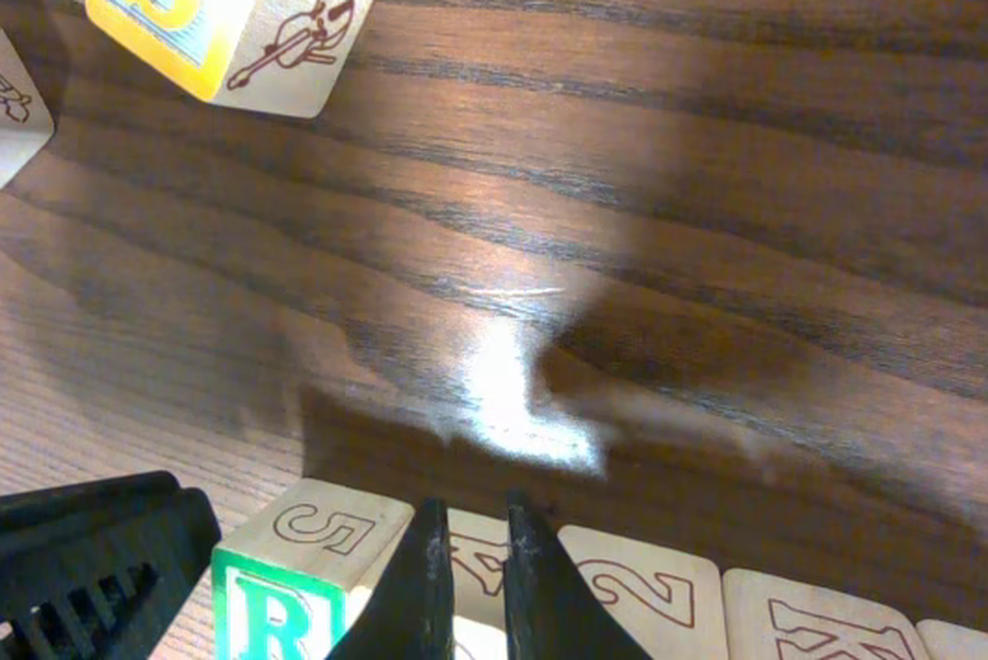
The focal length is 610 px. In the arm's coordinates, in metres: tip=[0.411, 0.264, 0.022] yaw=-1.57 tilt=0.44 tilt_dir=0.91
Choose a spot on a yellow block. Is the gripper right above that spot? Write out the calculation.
Yellow block: at (181, 30)
Going straight down, the gripper lands at: (509, 473)
Offset right in the picture: about -0.044 m
Offset up in the picture: about 0.079 m
Picture right, in the arm's axes = (cos(yaw), sin(yaw)) = (cos(-1.57), sin(-1.57)) = (0.001, -1.000)
Picture up, in the arm's axes = (-sin(yaw), cos(yaw)) = (1.000, 0.001)
Move = offset right * picture right + offset up * picture up = -0.044 * (0.001, -1.000) + 0.079 * (1.000, 0.001) = (0.079, 0.044) m
Goal = tip + move = (0.411, 0.264) + (0.079, 0.044) = (0.490, 0.308) m
Distance to move = sqrt(0.079^2 + 0.044^2) = 0.090 m
Lined up (within 0.02 m)? 0.090 >= 0.02, so no
